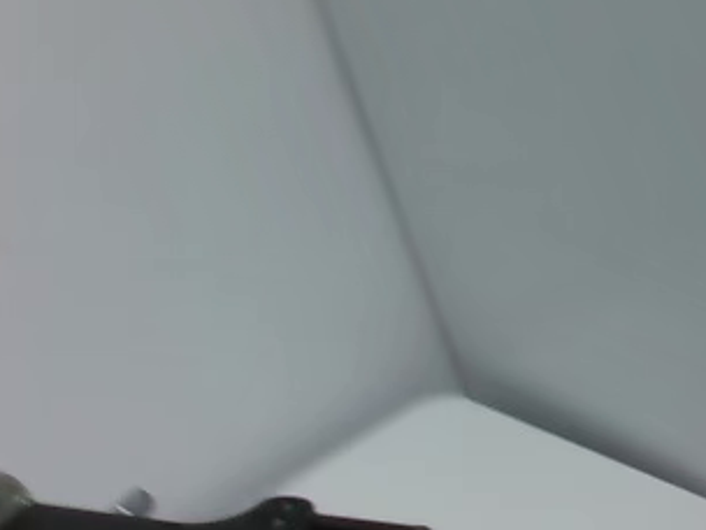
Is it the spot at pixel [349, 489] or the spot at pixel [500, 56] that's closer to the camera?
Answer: Of the spot at pixel [500, 56] and the spot at pixel [349, 489], the one nearer the lens is the spot at pixel [500, 56].
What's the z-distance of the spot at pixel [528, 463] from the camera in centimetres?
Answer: Along the camera's viewing axis, the spot at pixel [528, 463] is 80.2 cm out.
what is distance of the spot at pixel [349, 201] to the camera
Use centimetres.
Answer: Relative to the camera, the spot at pixel [349, 201] sits at a depth of 89.2 cm.
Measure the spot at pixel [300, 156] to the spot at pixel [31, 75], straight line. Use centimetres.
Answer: The vector from the spot at pixel [300, 156] to the spot at pixel [31, 75] has a length of 17.1 cm.
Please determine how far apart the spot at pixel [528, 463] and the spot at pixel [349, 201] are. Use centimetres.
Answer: Measured in 3D, the distance from the spot at pixel [528, 463] to the spot at pixel [349, 201] is 20.5 cm.
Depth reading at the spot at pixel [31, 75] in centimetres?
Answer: From the lens, the spot at pixel [31, 75] is about 79.2 cm away.
